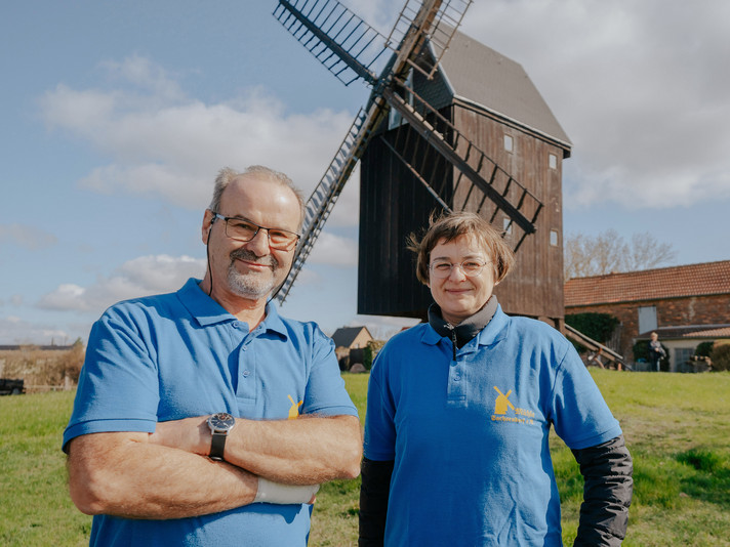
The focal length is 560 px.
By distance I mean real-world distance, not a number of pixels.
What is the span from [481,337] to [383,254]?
1546cm

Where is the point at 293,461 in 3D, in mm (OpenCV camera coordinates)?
(-276, 728, 2176)

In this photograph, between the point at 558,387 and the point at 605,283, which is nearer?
the point at 558,387

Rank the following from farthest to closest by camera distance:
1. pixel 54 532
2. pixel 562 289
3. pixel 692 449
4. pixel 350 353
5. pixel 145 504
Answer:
pixel 350 353 → pixel 562 289 → pixel 692 449 → pixel 54 532 → pixel 145 504

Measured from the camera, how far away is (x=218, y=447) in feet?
6.66

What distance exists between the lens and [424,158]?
1672 cm

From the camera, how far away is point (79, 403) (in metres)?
1.99

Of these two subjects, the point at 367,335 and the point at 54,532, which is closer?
the point at 54,532

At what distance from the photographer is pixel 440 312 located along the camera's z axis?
2.74 m

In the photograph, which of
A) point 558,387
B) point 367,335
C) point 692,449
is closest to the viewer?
point 558,387

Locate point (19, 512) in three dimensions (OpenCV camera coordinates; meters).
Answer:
(-3.85, 2.67, 6.25)

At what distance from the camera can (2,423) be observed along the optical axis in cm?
1156

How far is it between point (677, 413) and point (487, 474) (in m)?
11.9

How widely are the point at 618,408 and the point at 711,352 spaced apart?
17.4 meters

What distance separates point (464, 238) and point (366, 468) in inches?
47.5

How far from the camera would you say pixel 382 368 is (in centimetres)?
278

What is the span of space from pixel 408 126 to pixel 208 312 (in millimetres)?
15709

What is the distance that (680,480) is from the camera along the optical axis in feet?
22.7

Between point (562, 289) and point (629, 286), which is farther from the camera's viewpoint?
point (629, 286)

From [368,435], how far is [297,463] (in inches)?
24.5

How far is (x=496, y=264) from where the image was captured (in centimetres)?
277

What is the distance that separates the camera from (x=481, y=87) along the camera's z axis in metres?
17.7

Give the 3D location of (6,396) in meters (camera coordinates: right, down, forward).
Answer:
(-11.46, 3.95, 17.92)
